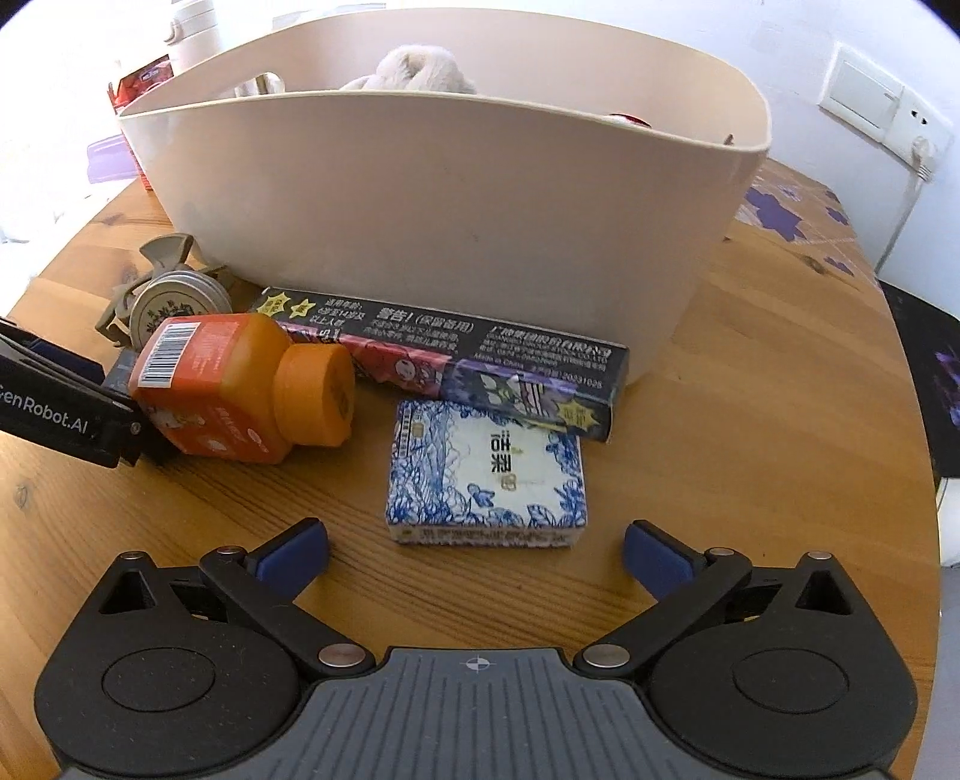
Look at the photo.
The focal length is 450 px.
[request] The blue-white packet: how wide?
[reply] 4.2 centimeters
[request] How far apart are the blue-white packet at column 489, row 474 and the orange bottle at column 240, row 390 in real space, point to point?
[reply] 8.1 centimeters
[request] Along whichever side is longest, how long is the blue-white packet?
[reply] 5.9 centimeters
